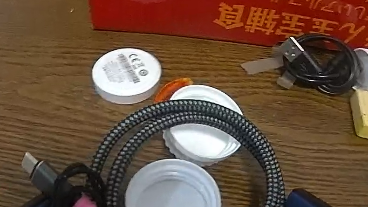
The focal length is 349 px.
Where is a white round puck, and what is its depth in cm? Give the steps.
Location: (127, 74)
Opposite edges: (92, 76), (161, 76)
Size in the image = 161 - 92 = 69 px
Actual size ~ 4.1 cm
Distance from the camera = focal length * actual size / size in the image = 349 * 4.1 / 69 = 20.7 cm
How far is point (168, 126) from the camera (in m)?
0.158
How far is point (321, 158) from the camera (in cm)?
18.2
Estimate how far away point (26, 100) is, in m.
0.196
